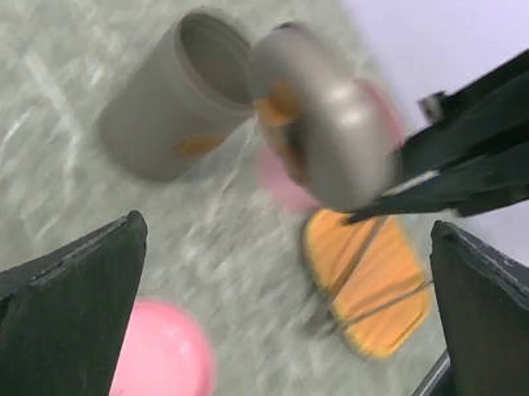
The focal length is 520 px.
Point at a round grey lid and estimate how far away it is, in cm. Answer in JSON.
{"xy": [322, 119], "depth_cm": 24.3}
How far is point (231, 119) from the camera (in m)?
0.452
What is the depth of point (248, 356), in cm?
52.2
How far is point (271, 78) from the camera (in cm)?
25.8
